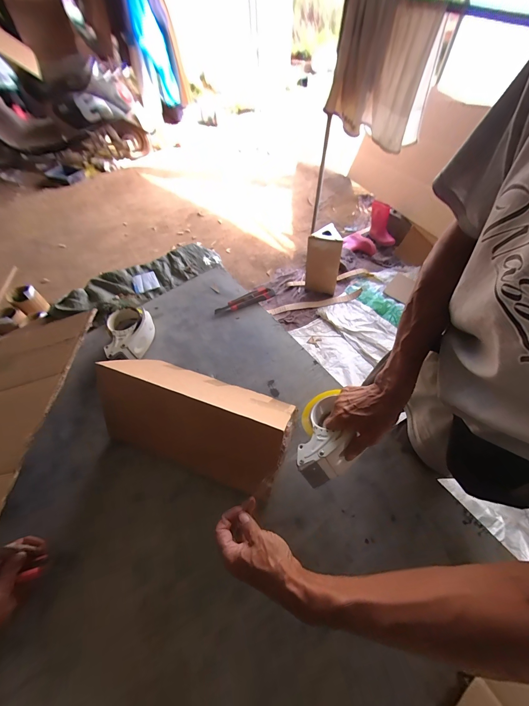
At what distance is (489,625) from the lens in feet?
0.768

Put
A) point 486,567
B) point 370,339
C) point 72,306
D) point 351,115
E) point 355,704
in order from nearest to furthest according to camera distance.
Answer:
point 486,567
point 355,704
point 72,306
point 351,115
point 370,339

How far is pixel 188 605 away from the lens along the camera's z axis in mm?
460

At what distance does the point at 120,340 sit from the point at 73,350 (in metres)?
0.096

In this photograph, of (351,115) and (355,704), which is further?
(351,115)

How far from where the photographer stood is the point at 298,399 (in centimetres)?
64.1

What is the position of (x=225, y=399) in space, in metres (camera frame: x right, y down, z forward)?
(-0.069, 0.083, 0.487)

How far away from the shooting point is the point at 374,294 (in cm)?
170.1

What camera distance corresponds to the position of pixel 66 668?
433mm

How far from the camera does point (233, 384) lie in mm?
650

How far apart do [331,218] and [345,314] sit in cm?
94.1

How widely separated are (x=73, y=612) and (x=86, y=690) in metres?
0.102

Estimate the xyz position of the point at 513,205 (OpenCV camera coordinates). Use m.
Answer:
(0.212, -0.126, 0.235)

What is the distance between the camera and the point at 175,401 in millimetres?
478

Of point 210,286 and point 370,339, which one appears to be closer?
point 210,286

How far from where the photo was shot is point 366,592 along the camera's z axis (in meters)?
0.290

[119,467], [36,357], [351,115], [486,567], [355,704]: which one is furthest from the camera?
[351,115]

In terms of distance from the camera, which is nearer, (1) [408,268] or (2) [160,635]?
(2) [160,635]

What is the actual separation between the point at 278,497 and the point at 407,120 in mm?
1229

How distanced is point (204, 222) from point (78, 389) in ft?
6.828

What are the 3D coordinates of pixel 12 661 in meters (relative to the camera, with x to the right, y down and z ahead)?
(-0.400, 0.490, 0.438)

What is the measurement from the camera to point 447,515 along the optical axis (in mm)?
515

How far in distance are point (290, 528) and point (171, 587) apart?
0.733ft
